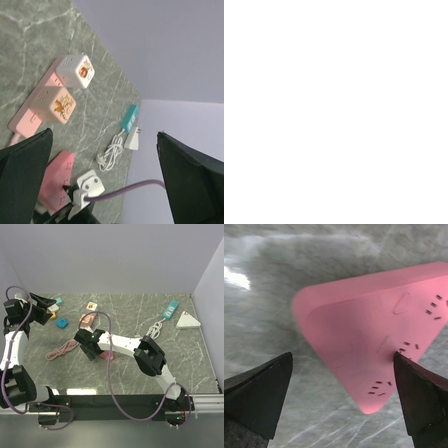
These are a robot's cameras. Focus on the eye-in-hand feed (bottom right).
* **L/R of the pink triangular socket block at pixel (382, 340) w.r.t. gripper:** Right.
